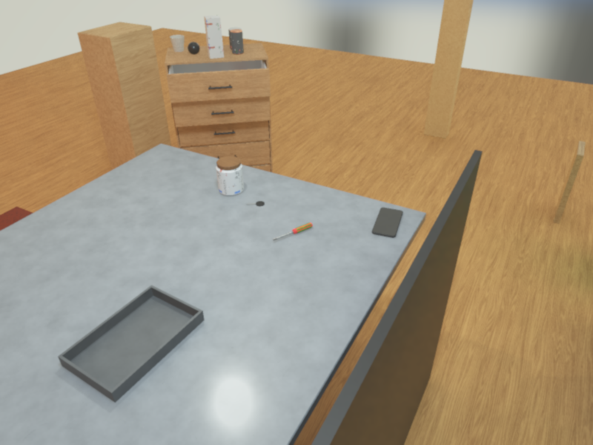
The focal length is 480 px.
Looking through the camera, the tray located at x=131, y=342 is about 102.5 cm away.
The distance from the camera to the phone located at x=388, y=222 is 138.6 cm.
Along the camera's viewing axis, the jar located at x=230, y=176 is 149.0 cm out.
From the viewpoint of this photo, the screwdriver located at x=296, y=230 is 135.0 cm away.
The vector from the spot at x=213, y=348 to the jar located at x=230, y=176 has a length of 63.0 cm.
Seen from the camera, the spot at x=339, y=342 lies at a depth of 102.5 cm.
The distance from the camera to the spot at x=213, y=348 is 101.4 cm.
